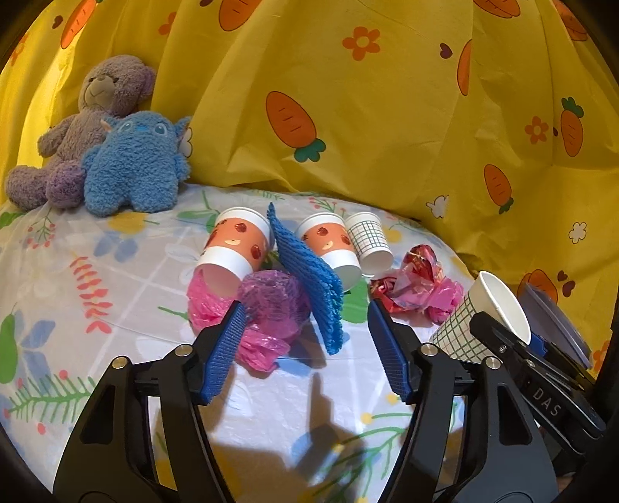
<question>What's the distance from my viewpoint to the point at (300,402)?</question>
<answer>0.151 meters</answer>
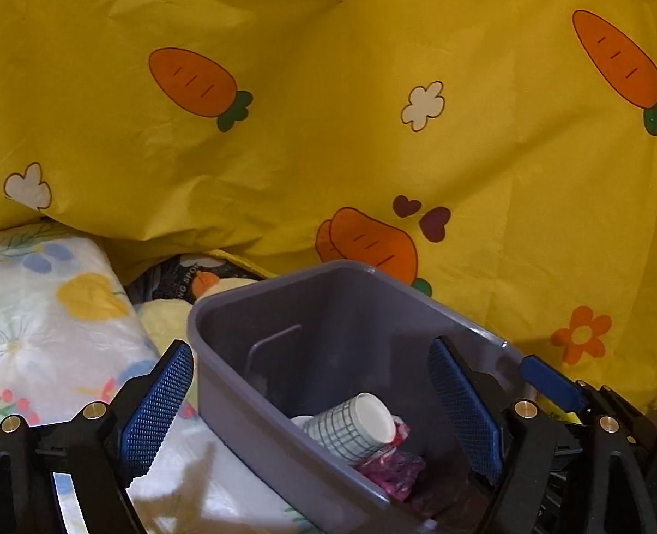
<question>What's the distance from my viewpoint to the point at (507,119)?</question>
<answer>0.311 meters</answer>
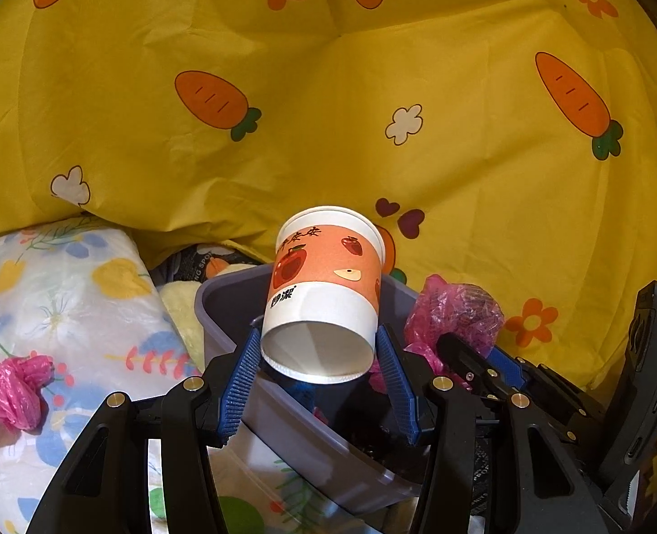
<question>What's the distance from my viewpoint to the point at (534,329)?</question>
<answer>0.325 meters</answer>
